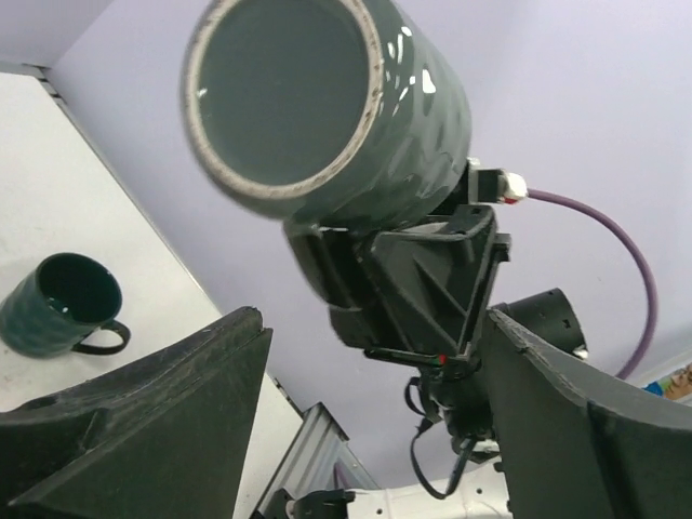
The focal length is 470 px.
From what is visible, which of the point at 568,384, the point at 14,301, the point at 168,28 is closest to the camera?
the point at 568,384

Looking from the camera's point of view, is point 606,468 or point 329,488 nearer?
point 606,468

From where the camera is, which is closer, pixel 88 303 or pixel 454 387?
pixel 454 387

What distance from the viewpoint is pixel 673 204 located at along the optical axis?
27.93 inches

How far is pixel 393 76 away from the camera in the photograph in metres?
0.13

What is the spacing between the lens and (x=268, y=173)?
146mm

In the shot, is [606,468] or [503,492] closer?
[606,468]

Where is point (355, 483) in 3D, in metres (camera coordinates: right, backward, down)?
(0.018, -0.842, 0.407)

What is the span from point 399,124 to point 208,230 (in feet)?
2.42

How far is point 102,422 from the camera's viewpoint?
0.07 meters

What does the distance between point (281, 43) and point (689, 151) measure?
783 millimetres

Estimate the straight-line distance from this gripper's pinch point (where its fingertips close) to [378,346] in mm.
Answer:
102

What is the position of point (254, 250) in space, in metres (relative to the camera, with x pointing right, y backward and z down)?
(-0.155, -0.822, -0.016)

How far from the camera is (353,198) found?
0.15 meters

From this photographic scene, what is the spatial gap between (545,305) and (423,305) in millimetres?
133

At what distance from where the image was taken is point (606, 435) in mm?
60

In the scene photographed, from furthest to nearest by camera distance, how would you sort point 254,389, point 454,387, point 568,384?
point 454,387, point 254,389, point 568,384

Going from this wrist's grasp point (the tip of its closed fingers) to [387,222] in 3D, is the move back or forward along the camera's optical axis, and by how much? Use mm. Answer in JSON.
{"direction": "forward", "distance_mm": 45}

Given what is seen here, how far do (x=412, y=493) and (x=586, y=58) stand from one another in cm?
66.4

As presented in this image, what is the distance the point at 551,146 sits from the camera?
0.72 m

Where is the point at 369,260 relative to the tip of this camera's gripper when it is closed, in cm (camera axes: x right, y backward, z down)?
(0.2, -4.2, -1.8)

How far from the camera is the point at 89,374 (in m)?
0.56

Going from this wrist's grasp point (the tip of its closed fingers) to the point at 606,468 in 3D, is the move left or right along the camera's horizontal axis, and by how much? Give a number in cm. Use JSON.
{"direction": "right", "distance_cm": 2.7}

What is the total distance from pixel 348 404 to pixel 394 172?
2.528 feet

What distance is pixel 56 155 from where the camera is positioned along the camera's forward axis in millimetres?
711

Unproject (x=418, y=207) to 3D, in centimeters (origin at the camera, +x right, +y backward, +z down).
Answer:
(3.1, -19.5, -2.2)

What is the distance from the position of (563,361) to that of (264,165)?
102 millimetres
